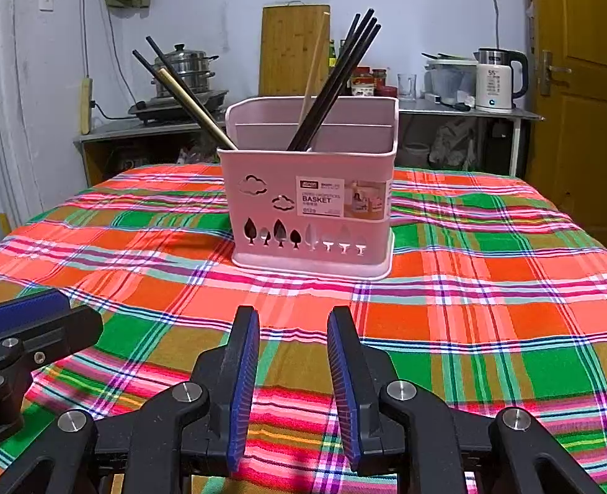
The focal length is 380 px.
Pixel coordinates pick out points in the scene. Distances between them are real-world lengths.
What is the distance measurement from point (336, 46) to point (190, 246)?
1.510 metres

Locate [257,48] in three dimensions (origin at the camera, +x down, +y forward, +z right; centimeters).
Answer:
(-92.0, 159.5, -20.9)

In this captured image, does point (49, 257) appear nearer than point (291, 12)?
Yes

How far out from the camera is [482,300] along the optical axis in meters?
0.276

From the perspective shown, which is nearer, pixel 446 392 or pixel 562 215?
pixel 446 392

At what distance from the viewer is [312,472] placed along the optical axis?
0.165 m

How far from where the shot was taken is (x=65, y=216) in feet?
1.524

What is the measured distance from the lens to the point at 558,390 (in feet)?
0.606

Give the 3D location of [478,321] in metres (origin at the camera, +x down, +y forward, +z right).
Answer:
(0.056, 0.257, 0.129)

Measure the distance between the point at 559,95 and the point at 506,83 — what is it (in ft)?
1.040

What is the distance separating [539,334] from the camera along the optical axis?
0.231m

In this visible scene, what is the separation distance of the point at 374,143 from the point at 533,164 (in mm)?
1385

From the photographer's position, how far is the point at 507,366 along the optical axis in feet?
0.696

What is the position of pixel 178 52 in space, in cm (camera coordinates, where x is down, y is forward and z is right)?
(-78.8, 135.3, -50.6)

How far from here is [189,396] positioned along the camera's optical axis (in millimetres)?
77

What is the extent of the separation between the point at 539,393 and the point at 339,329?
16.9 cm

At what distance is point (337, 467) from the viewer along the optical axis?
0.550 feet

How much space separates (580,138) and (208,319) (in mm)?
1683

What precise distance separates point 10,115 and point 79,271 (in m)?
1.155

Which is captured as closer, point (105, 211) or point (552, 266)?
point (552, 266)

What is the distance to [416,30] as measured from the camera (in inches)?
58.37

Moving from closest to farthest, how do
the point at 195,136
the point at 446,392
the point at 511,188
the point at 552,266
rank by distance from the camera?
the point at 446,392, the point at 552,266, the point at 511,188, the point at 195,136

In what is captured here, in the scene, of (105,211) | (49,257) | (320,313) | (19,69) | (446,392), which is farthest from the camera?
(19,69)
